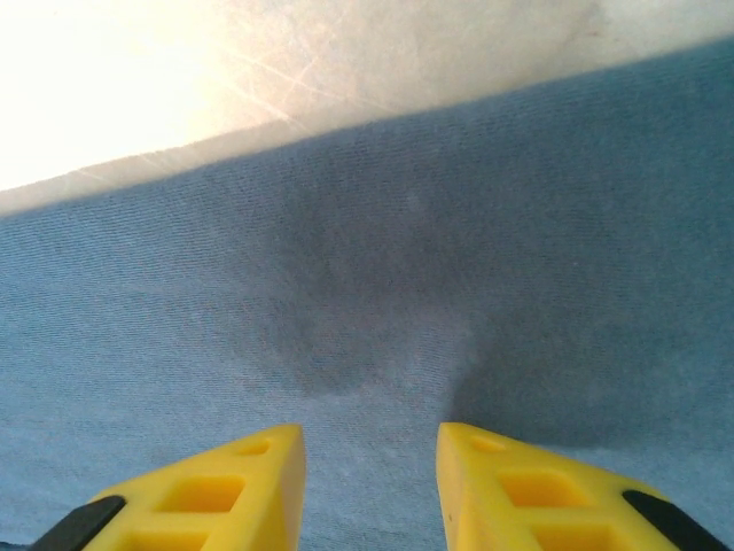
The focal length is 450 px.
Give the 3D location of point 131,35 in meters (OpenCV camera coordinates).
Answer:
(-0.041, -0.044, 0.080)

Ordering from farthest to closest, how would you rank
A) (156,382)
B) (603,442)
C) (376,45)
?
(156,382), (603,442), (376,45)

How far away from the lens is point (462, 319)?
88 millimetres

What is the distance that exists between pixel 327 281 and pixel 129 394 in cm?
7.2

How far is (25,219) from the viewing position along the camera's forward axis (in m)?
0.11

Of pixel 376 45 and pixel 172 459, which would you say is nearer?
pixel 376 45

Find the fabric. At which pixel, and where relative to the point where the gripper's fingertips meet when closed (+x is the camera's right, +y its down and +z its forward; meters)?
(459, 264), offset (0.017, -0.037, -0.009)

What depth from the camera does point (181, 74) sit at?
8.1 centimetres

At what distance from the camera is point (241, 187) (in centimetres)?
8.8

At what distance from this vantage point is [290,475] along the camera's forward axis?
0.261 feet

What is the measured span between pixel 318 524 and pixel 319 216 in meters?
0.09

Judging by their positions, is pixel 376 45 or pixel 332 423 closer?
pixel 376 45

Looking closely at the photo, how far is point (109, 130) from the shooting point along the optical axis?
3.53 inches

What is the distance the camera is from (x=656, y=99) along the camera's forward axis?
6.5 centimetres

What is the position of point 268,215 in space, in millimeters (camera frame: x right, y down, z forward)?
(-18, -12, 89)

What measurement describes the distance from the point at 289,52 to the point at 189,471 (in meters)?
0.07

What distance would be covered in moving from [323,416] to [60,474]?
0.344 ft

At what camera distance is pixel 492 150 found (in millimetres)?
74
